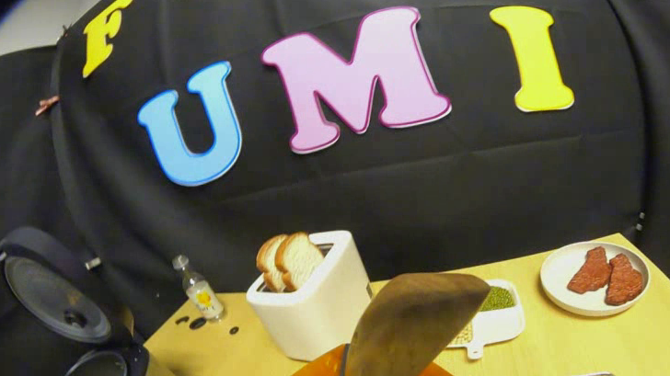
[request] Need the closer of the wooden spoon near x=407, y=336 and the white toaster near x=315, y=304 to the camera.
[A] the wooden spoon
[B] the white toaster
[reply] A
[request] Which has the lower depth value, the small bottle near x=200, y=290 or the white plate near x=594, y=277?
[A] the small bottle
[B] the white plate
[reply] B
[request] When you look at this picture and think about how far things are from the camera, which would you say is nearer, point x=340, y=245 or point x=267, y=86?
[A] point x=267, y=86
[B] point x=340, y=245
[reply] B
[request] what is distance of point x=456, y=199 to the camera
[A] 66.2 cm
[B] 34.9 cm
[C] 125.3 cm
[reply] A
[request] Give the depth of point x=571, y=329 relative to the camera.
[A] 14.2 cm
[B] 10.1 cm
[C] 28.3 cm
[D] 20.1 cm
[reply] C
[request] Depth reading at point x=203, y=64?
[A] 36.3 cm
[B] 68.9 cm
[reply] B
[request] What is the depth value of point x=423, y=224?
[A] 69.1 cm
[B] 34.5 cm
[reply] A
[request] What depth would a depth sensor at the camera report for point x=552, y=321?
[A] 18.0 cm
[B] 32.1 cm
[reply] B
